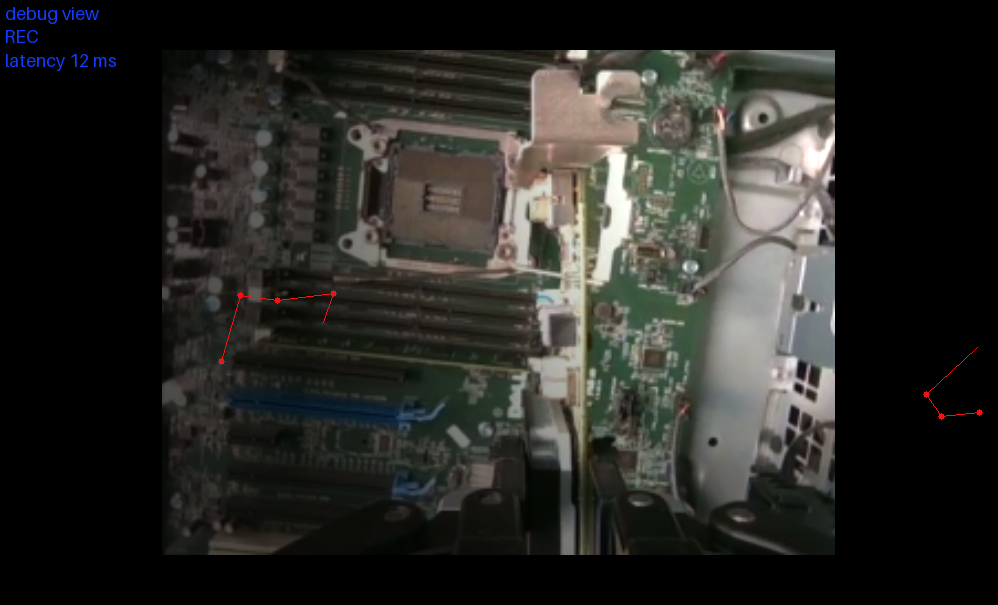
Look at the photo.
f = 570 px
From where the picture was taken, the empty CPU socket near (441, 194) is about 11.7 inches away.
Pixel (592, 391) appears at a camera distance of 12.3 inches.
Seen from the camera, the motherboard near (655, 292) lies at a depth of 12.0 inches.
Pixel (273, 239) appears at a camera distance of 11.9 inches.
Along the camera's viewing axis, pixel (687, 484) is 13.2 inches out.
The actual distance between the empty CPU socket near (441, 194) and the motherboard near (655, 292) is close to 4.9 inches.
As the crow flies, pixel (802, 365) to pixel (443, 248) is 8.1 inches.
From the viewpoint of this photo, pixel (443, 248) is 11.8 inches away.
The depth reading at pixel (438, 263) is 11.9 inches.
